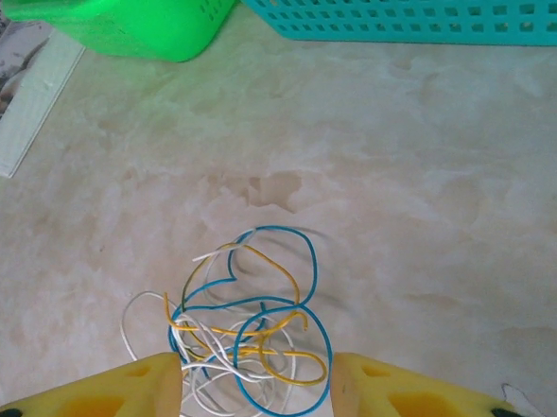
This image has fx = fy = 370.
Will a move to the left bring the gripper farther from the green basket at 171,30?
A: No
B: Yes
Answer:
A
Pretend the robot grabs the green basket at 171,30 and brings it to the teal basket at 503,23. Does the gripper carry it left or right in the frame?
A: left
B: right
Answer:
B
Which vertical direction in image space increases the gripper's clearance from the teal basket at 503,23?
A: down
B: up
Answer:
A
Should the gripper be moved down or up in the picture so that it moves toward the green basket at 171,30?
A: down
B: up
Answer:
B
